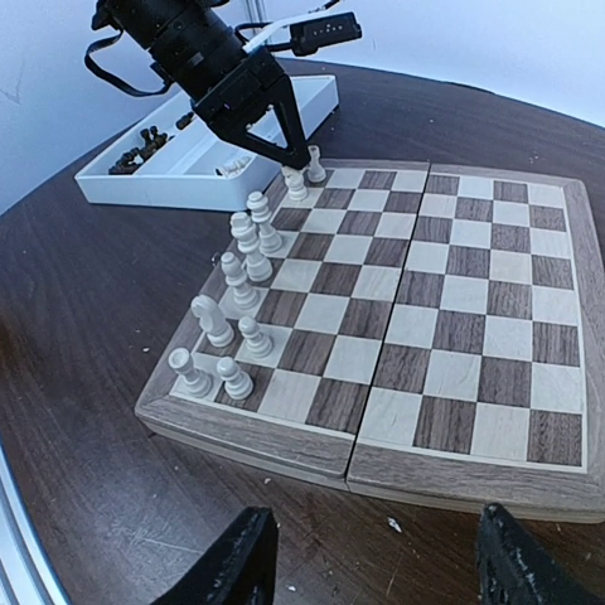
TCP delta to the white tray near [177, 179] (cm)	left 19.5; up 4.0; forward 34.6
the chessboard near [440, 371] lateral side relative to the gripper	right
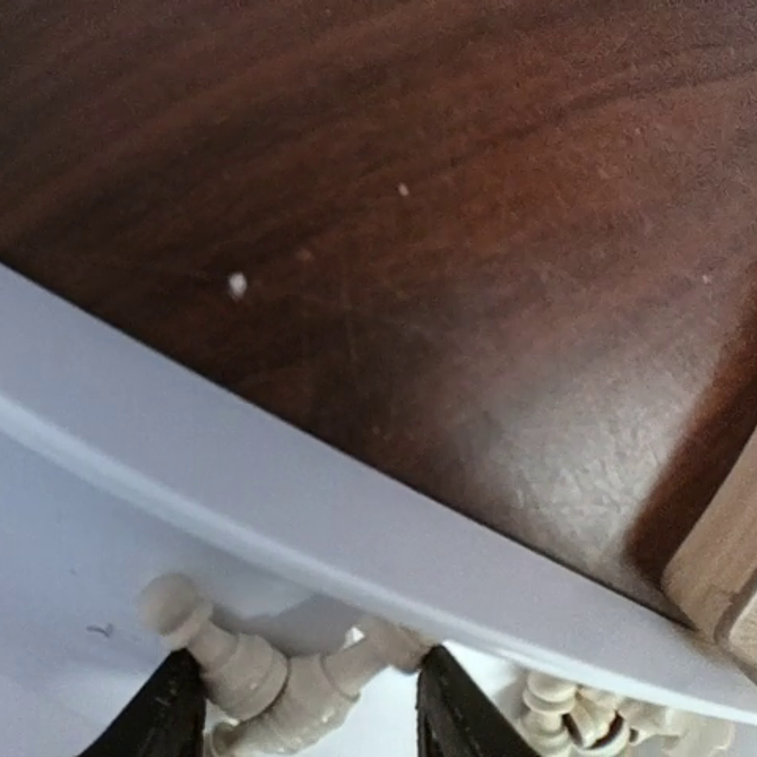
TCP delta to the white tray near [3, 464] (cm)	left 5.4; up 4.1; forward 0.6
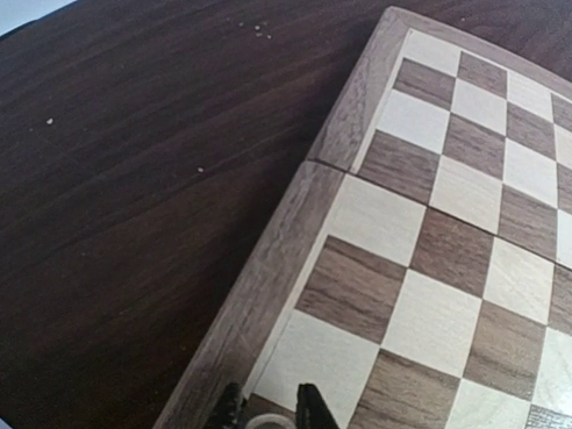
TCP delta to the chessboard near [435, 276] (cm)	right 5.7; up 0.9; forward 4.3
